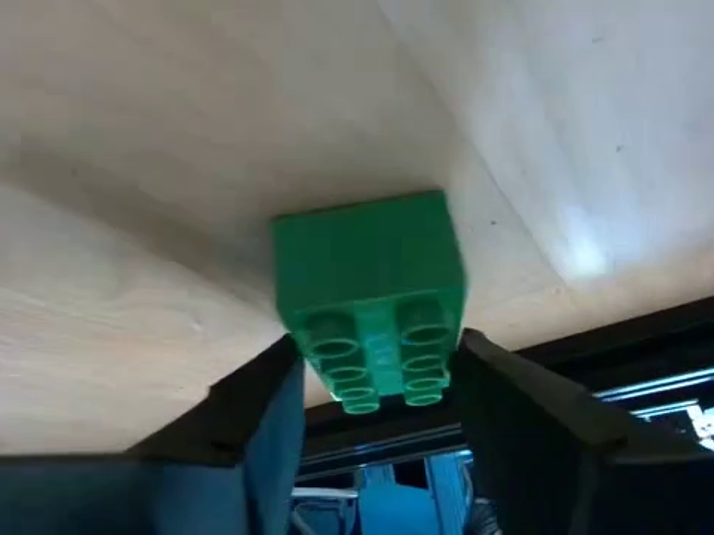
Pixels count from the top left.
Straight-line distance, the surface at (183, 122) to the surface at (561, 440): 2.7 in.
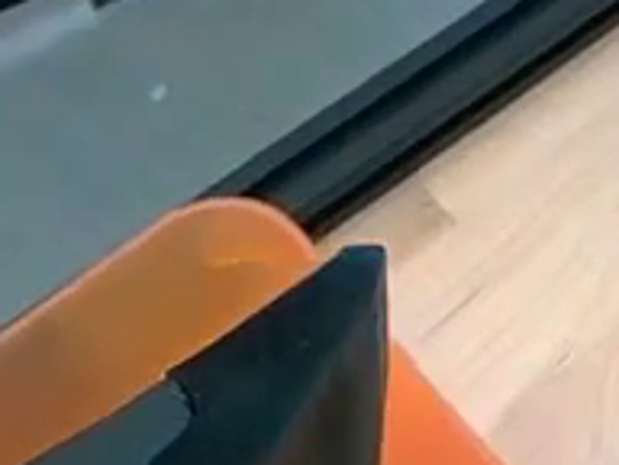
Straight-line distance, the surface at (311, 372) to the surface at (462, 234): 7.3 in.
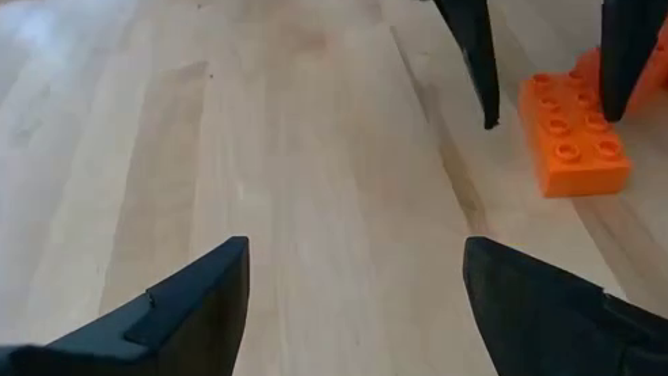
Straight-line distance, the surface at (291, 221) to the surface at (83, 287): 4.6 in.
